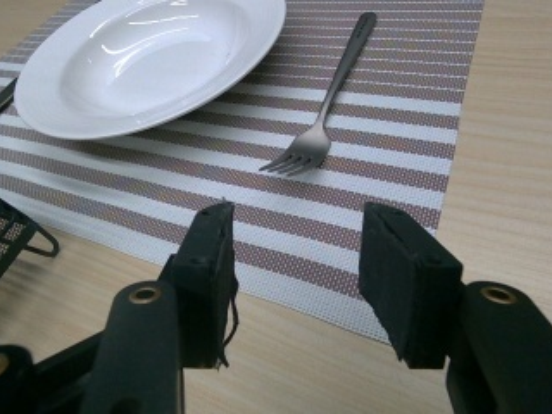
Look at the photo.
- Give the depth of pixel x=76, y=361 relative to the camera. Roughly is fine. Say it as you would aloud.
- six centimetres
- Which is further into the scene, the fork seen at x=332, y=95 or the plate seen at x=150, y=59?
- the plate
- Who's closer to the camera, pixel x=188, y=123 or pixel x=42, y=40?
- pixel x=188, y=123
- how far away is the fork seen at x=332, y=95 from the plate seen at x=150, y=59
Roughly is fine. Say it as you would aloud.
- seventeen centimetres
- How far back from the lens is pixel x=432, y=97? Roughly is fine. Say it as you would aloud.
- twenty-three centimetres
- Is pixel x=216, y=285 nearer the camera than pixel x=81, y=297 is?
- yes
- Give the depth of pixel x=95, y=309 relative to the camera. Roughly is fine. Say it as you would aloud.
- nineteen centimetres
